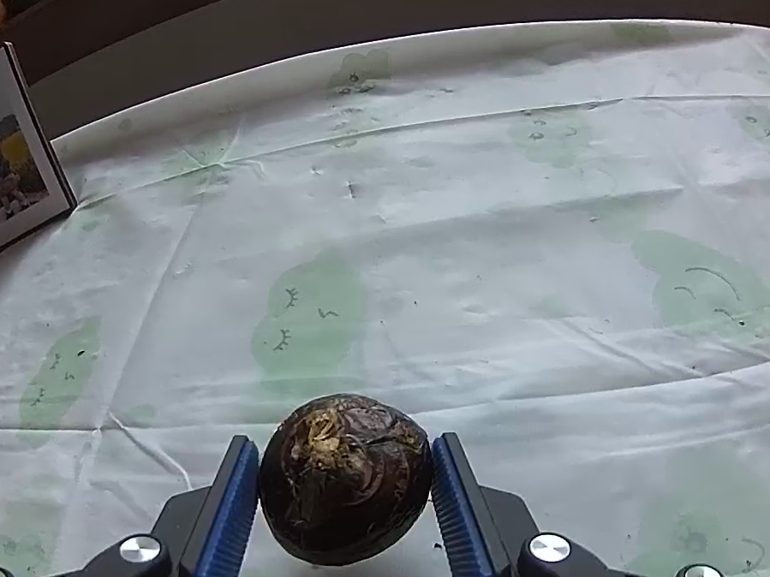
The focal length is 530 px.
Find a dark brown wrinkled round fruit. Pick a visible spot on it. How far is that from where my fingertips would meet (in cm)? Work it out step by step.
Where the fingertips would meet: at (349, 459), depth ~ 12.9 cm
Dark brown wrinkled round fruit: at (342, 490), depth ~ 10.8 cm
Forward = object depth - fingertip depth = 10.8 - 12.9 = -2.1 cm
Right of the fingertips ~ -0.2 cm
Down from the fingertips ~ 0.1 cm
Straight-line distance = sqrt(forward**2 + right**2 + down**2) = sqrt((-2.1)**2 + (-0.2)**2 + 0.1**2) = 2.1 cm
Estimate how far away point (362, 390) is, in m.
0.17
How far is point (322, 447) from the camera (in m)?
0.11
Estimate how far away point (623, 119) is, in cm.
24.1
